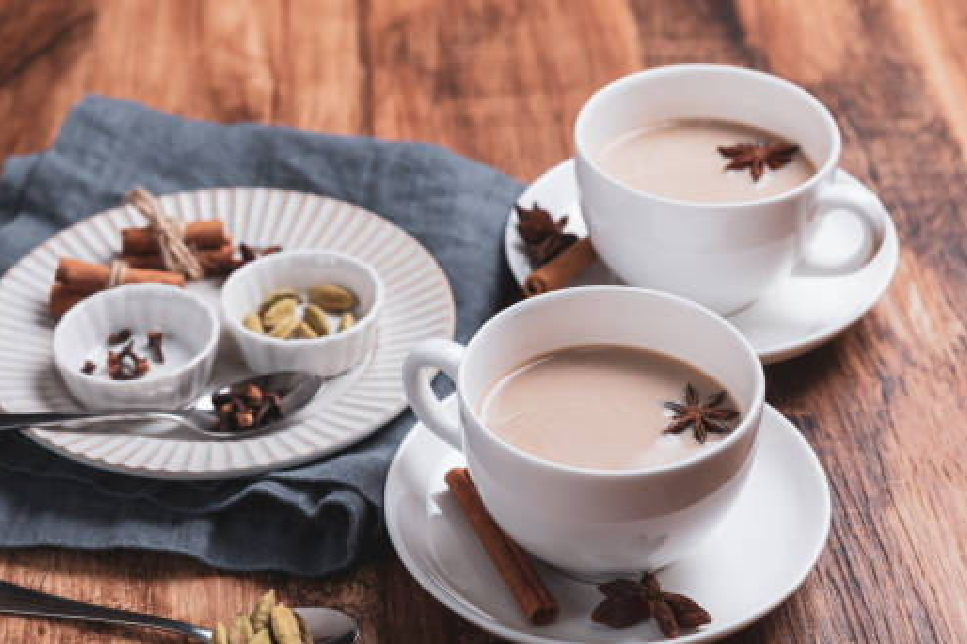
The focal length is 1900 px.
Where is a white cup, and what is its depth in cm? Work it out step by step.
Position in the image: (583, 494)
Opposite edges: (405, 363), (742, 482)
Apparent span = sqrt((742 - 405)^2 + (482 - 363)^2) = 357 px
Real span ≈ 11.2 cm
Distance from the camera = focal length * real span / apparent span = 1900 * 11.2 / 357 = 59.6 cm
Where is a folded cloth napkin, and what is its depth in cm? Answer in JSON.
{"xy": [111, 502], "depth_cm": 67.7}
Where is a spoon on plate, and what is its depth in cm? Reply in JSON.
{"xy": [189, 415], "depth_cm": 69.5}
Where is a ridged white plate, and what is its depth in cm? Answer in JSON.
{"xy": [252, 224], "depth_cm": 78.5}
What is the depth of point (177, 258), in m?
0.762
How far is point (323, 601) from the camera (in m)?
0.642
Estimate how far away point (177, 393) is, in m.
0.707
